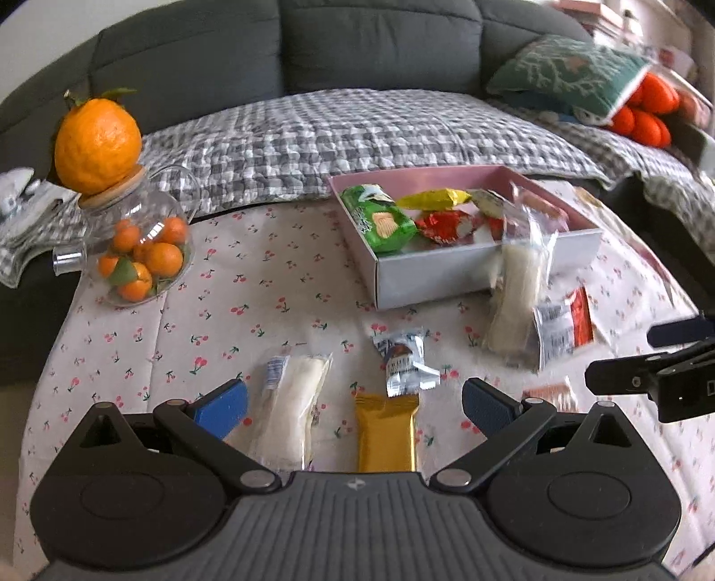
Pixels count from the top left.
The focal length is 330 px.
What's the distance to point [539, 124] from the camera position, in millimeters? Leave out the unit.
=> 650
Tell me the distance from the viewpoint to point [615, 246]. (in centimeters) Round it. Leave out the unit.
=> 34
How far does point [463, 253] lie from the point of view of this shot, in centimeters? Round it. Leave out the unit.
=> 24
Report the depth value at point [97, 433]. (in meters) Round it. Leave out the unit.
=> 0.07
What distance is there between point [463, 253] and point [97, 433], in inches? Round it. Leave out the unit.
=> 10
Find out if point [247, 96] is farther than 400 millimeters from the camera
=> Yes.
